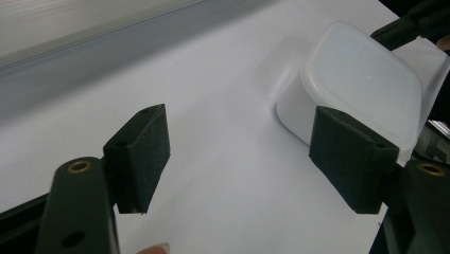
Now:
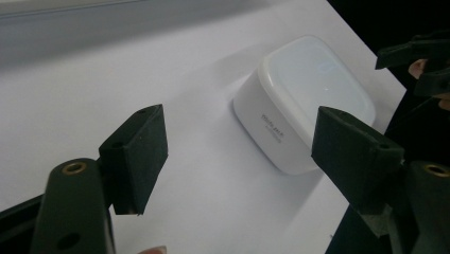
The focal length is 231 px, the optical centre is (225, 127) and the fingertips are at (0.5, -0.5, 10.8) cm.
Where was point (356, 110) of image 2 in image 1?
[399, 93]
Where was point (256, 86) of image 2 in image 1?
[299, 89]
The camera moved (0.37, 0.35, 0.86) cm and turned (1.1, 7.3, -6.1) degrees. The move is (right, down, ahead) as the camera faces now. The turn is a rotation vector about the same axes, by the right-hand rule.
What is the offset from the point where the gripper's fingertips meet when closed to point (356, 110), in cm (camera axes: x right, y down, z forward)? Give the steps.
Same point in image 1: (399, 93)
Lens distortion: small
Without the rotation = (399, 93) rotated by (-1.1, -7.3, 6.1) degrees = (359, 116)
Parallax in y = 116 - 110 = 6 px, too small to triangulate
Depth by eye ≈ 22.0 cm
Right of the camera = (x - centre x) * depth / focal length = (356 - 225) * 22.0 / 231 = 12.5 cm
Down from the camera = (y - centre y) * depth / focal length = (110 - 127) * 22.0 / 231 = -1.6 cm
From the fingertips = (right, down, depth) - fingertips = (12.5, -1.6, 22.0) - (0.5, -0.5, 10.8) = (12.0, -1.1, 11.2) cm
Would closing now pinch that exact spot? no
